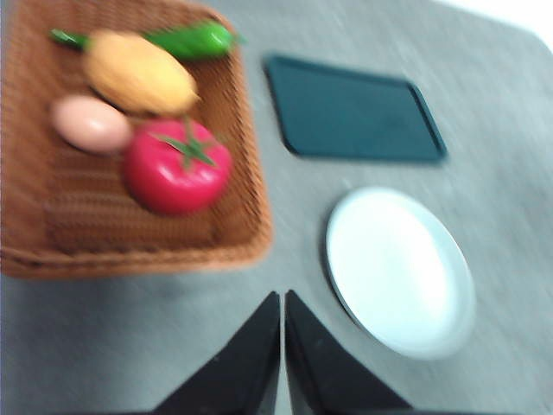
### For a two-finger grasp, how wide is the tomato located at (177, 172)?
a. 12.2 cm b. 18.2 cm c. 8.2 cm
c. 8.2 cm

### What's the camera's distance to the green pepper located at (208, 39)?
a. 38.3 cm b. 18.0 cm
a. 38.3 cm

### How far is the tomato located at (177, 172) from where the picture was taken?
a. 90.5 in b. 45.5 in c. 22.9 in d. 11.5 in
d. 11.5 in

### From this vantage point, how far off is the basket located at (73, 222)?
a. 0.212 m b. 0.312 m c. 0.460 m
b. 0.312 m

